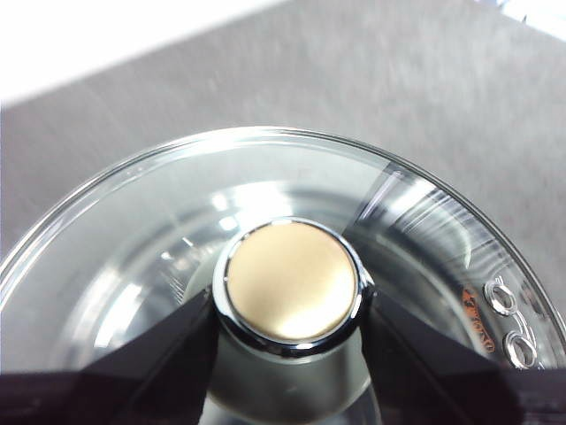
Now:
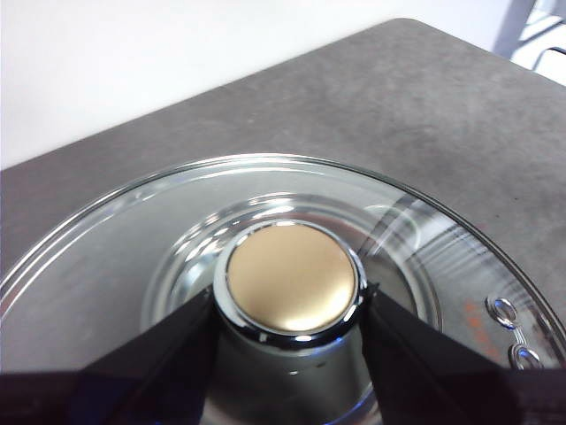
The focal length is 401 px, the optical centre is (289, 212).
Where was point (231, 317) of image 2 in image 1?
moved
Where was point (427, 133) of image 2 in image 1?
[432, 101]
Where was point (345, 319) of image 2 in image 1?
moved
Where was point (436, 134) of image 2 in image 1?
[442, 102]
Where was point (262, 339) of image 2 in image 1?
moved
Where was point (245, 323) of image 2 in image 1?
moved
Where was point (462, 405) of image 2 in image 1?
on the gripper
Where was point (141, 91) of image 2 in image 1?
[66, 46]
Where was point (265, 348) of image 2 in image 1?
moved
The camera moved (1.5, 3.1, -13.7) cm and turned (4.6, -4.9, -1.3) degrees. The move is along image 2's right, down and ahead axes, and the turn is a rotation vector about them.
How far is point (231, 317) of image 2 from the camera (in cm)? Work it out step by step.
In image 1: it moved, so can't triangulate
Depth by eye: about 10.0 cm
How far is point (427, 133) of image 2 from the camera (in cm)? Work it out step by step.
In image 1: (432, 101)
Lens distortion: small
Without the rotation = (432, 101) rotated by (-4.6, 4.9, 1.3) degrees = (471, 135)
Parallax in x = 471 - 427 = 44 px
Pixels from centre = 471 - 289 = 182 px
Depth = (focal length * move right - pixels from centre * move ahead) / parallax = (401 * 1.5 - 182 * (-13.7)) / 44 = (601.5 - (-2493.4)) / 44 = 3094.9 / 44 = 70.3 cm
